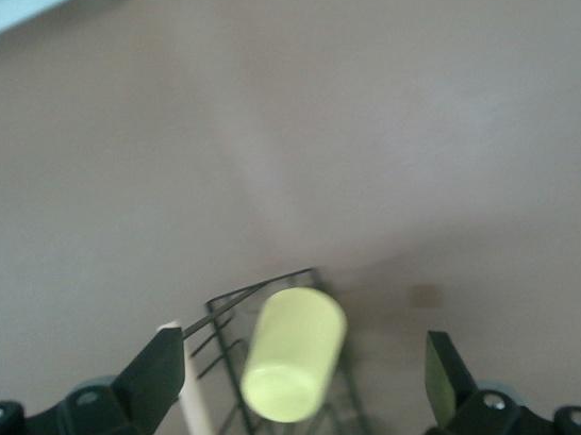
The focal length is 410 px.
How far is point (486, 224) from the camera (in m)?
0.408
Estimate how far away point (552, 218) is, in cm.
39.5
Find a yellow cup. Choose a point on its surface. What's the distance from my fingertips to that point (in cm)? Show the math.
Where the fingertips would meet: pixel (308, 339), depth ≈ 16.4 cm
Yellow cup: pixel (301, 329), depth ≈ 29.7 cm
Ahead = object depth - fingertip depth = 29.7 - 16.4 = 13.3 cm
Right of the fingertips ≈ -1.4 cm
Down from the fingertips ≈ 4.1 cm
Distance = √(ahead² + right² + down²) = √(13.3² + (-1.4)² + 4.1²) = 14.0 cm
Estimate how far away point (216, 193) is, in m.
0.464
